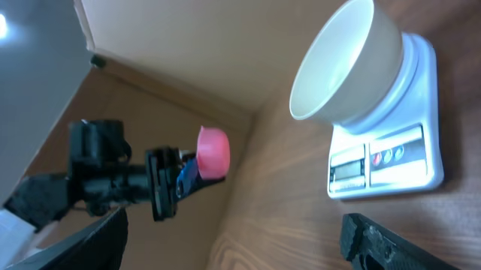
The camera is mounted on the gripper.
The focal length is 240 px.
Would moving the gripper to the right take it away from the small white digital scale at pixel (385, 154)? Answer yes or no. no
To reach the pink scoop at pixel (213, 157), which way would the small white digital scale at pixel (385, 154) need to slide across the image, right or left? left
